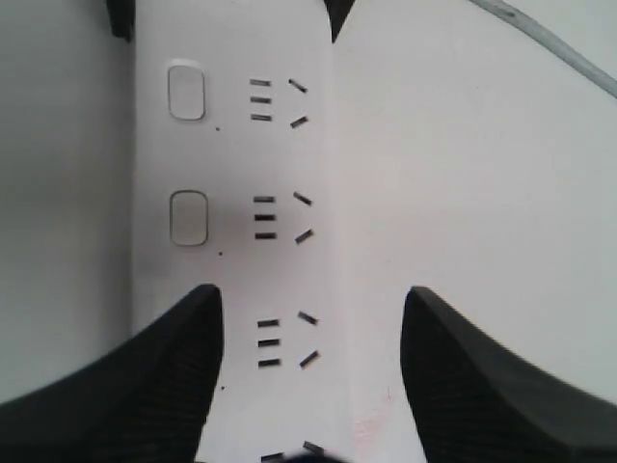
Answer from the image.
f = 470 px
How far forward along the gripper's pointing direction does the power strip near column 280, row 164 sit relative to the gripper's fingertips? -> 0.059 metres
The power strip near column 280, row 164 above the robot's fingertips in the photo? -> Yes
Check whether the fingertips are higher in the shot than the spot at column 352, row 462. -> Yes
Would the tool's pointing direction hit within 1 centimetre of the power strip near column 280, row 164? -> No
